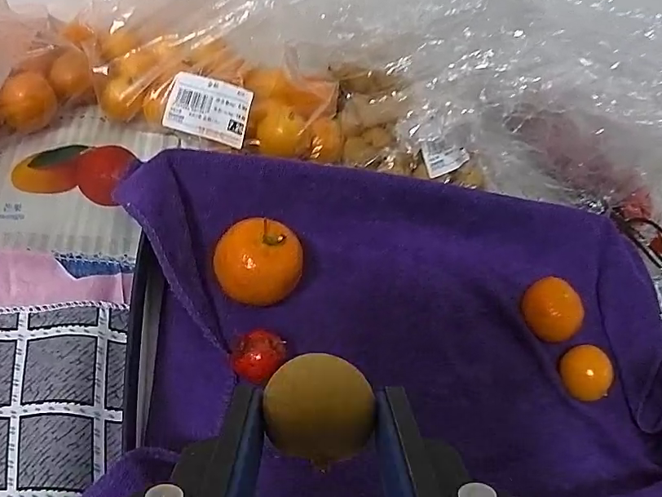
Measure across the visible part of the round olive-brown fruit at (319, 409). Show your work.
Real size ≈ 2.8 cm
Opposite edges: (319, 353), (319, 466)
Size in the image = 466 - 353 = 113 px
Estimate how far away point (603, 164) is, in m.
0.324
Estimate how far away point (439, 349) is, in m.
0.267
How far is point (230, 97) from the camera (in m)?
0.293
